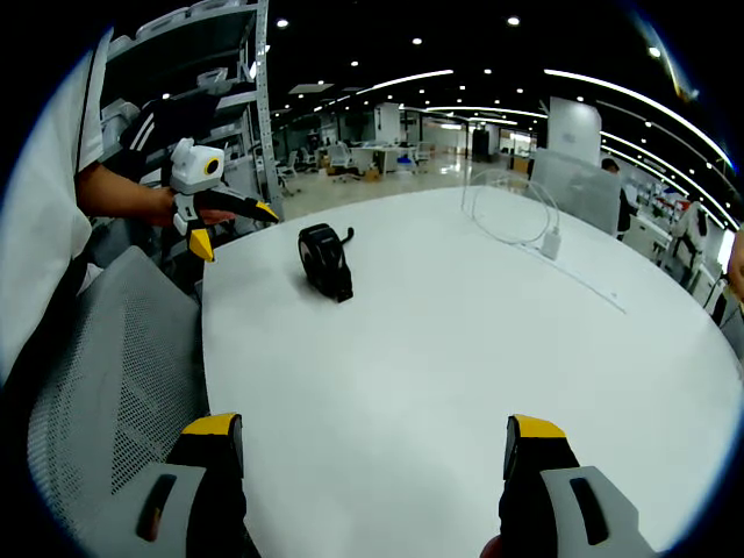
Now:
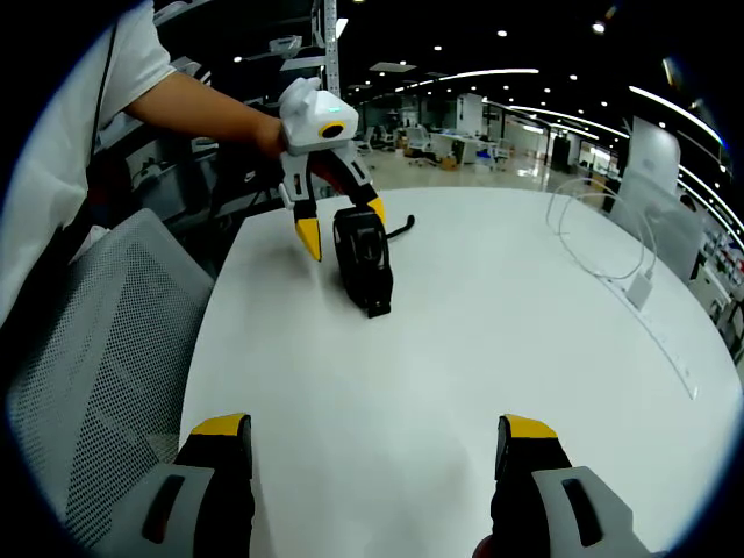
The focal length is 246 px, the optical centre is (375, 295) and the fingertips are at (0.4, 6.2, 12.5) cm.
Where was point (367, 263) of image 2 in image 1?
[331, 263]
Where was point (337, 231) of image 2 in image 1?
[305, 245]
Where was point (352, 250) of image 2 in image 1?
[319, 255]
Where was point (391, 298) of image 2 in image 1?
[352, 286]
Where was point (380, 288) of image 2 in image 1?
[342, 281]
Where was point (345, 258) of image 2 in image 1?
[313, 263]
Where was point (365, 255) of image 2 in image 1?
[330, 256]
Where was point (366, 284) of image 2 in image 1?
[333, 279]
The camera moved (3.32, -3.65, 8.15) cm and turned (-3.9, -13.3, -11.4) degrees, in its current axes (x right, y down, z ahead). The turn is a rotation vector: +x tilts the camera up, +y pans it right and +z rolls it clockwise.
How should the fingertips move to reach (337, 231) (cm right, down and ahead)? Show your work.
In image 1: (305, 245)
Lens distortion: too large to triangulate
Depth ≈ 24.5 cm
Right of the camera ≈ -3.9 cm
Down from the camera ≈ -6.5 cm
From the fingertips = (right, down, depth) − fingertips = (-3.9, -6.5, 24.5) − (0.4, 6.2, 12.5) = (-4.3, -12.7, 12.0) cm
Between the fingers? no
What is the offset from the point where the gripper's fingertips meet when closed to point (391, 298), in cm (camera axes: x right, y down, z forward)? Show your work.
In image 1: (352, 286)
Lens distortion: small
With the camera's turn undone = (352, 286) rotated by (3.9, 13.3, 11.4) degrees = (413, 270)
Parallax in y = 270 − 298 = -28 px
Pixels from centre = 270 − 295 = -25 px
Depth = (focal length × move down − pixels from centre × move ahead) ÷ parallax = (246 × (-3.65) − (-25) × 8.15) ÷ (-28) = (-897.9 − (-203.75)) ÷ (-28) = -694.15 ÷ (-28) = 24.8 cm
Right of the camera = (x − centre x) × depth ÷ focal length = (391 − 375) × 24.8 ÷ 246 = 1.6 cm
Down from the camera = (y − centre y) × depth ÷ focal length = (298 − 295) × 24.8 ÷ 246 = 0.3 cm
From the fingertips = (right, down, depth) − fingertips = (1.6, 0.3, 24.8) − (0.4, 6.2, 12.5) = (1.2, -5.9, 12.3) cm
Between the fingers? no
